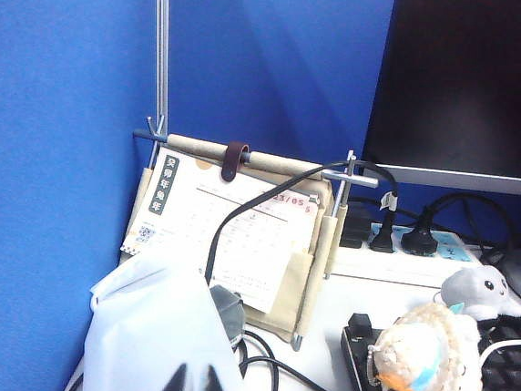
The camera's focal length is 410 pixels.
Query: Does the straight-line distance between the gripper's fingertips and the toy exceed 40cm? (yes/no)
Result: No.
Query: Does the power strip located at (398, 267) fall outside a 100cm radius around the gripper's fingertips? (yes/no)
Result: No.
